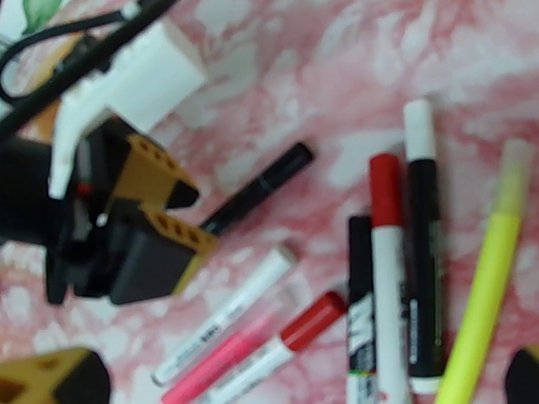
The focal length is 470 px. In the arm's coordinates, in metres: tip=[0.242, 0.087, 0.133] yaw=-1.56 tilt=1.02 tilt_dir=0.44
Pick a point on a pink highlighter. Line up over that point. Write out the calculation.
Pink highlighter: pixel (269, 315)
Spot straight below the gripper: (468, 359)
Gap right in the picture ≈ -0.121 m
Gap up in the picture ≈ 0.029 m
Picture right, in the arm's axes = (cos(yaw), sin(yaw)) = (cos(-1.56), sin(-1.56)) = (0.011, -1.000)
Picture up, in the arm's axes = (-sin(yaw), cos(yaw)) = (1.000, 0.011)
Move = gap right × picture right + gap up × picture up = -0.121 × (0.011, -1.000) + 0.029 × (1.000, 0.011) = (0.028, 0.121) m
Target = tip + move = (0.242, 0.087) + (0.028, 0.121) = (0.270, 0.208) m
Distance to move = √(0.028² + 0.121²) = 0.124 m
Lined up before moving (within 0.02 m)? 0.124 ≥ 0.02, so no
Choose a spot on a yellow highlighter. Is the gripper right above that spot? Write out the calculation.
Yellow highlighter: pixel (498, 251)
Spot straight below the gripper: (468, 359)
Gap right in the picture ≈ 0.017 m
Gap up in the picture ≈ 0.046 m
Picture right, in the arm's axes = (cos(yaw), sin(yaw)) = (cos(-1.56), sin(-1.56)) = (0.011, -1.000)
Picture up, in the arm's axes = (-sin(yaw), cos(yaw)) = (1.000, 0.011)
Move = gap right × picture right + gap up × picture up = 0.017 × (0.011, -1.000) + 0.046 × (1.000, 0.011) = (0.046, -0.016) m
Target = tip + move = (0.242, 0.087) + (0.046, -0.016) = (0.288, 0.071) m
Distance to move = √(0.046² + (-0.016)²) = 0.049 m
Lined up (within 0.02 m)? 0.049 ≥ 0.02, so no
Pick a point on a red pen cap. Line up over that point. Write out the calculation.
Red pen cap: pixel (327, 308)
Spot straight below the gripper: (468, 359)
Gap right in the picture ≈ -0.072 m
Gap up in the picture ≈ 0.030 m
Picture right, in the arm's axes = (cos(yaw), sin(yaw)) = (cos(-1.56), sin(-1.56)) = (0.011, -1.000)
Picture up, in the arm's axes = (-sin(yaw), cos(yaw)) = (1.000, 0.011)
Move = gap right × picture right + gap up × picture up = -0.072 × (0.011, -1.000) + 0.030 × (1.000, 0.011) = (0.029, 0.072) m
Target = tip + move = (0.242, 0.087) + (0.029, 0.072) = (0.271, 0.159) m
Distance to move = √(0.029² + 0.072²) = 0.078 m
Lined up before moving (within 0.02 m)? 0.078 ≥ 0.02, so no
